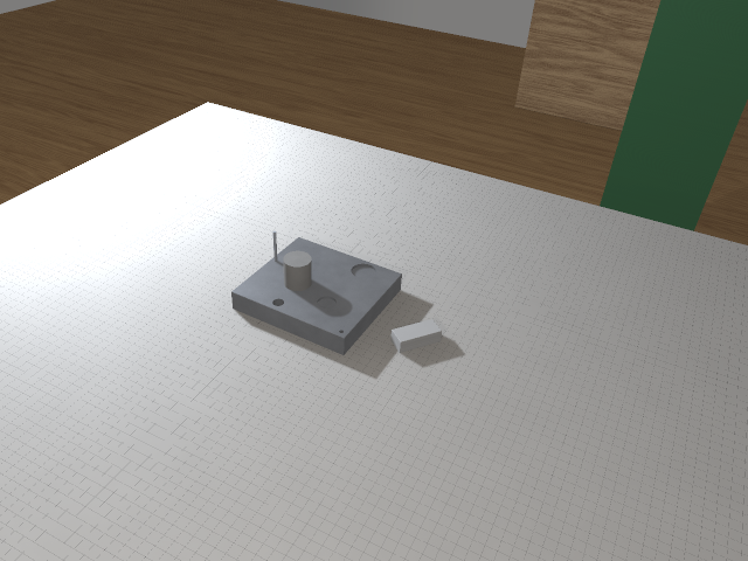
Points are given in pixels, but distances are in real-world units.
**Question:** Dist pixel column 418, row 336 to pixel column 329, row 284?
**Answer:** 5.6 inches

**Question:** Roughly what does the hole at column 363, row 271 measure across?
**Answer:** 1.4 inches

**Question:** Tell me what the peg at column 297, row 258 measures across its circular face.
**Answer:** 1.4 inches

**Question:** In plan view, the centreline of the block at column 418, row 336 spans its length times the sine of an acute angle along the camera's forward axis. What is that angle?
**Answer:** 25°

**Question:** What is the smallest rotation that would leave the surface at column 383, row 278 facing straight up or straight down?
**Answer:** 0°

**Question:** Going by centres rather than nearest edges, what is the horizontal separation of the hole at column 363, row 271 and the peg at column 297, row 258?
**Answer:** 3.6 inches

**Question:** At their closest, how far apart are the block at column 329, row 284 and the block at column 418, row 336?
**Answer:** 1.4 inches

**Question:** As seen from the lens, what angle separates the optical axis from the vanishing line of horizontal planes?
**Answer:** 37°

